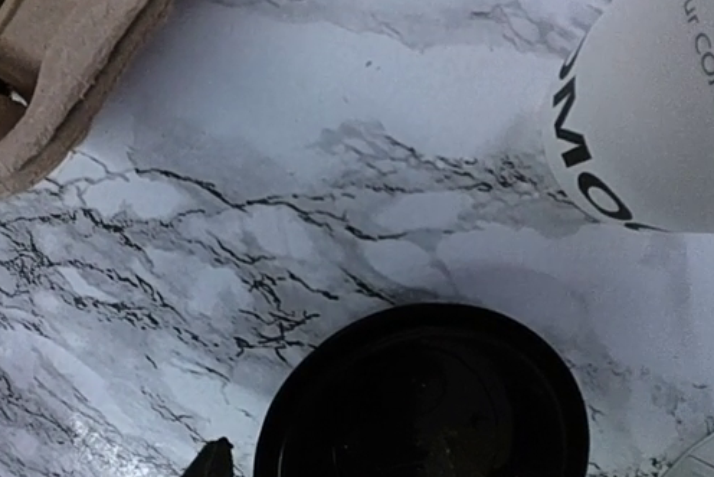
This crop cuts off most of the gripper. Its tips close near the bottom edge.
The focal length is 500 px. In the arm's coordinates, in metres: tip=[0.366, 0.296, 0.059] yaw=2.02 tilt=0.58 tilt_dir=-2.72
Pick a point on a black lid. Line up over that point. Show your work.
Black lid: at (413, 373)
Spot straight below the gripper: (326, 419)
Gap right in the image ~ 0.024 m
Gap up in the image ~ 0.012 m
Image right, in the arm's axes = (cos(yaw), sin(yaw)) = (cos(2.02), sin(2.02)) = (-0.434, 0.901)
Image up, in the arm's axes = (-sin(yaw), cos(yaw)) = (-0.901, -0.434)
Move = gap right * image right + gap up * image up = 0.024 * (-0.434, 0.901) + 0.012 * (-0.901, -0.434) = (-0.021, 0.016) m
New position = tip + move = (0.366, 0.296) + (-0.021, 0.016) = (0.345, 0.312) m
Distance to move = sqrt((-0.021)**2 + 0.016**2) = 0.026 m
Lined up before the move (within 0.02 m)? 0.026 >= 0.02, so no
